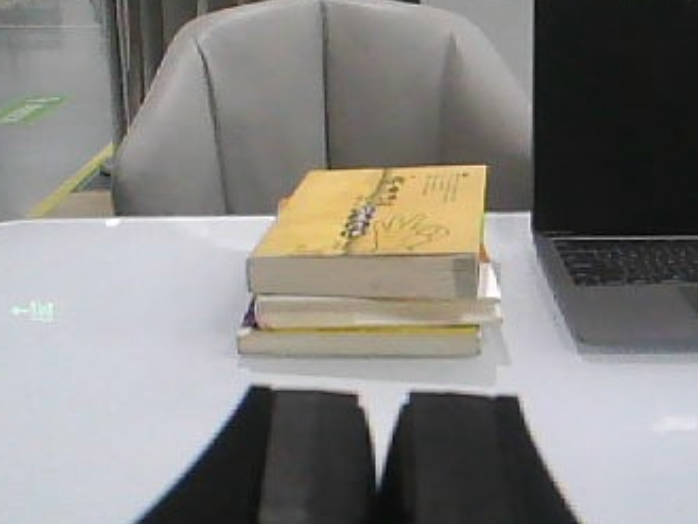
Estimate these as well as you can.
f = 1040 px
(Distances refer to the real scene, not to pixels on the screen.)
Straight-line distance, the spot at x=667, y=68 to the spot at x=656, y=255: 153mm.
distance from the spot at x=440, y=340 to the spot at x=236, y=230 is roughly 309mm
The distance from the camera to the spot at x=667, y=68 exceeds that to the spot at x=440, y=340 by 174mm.
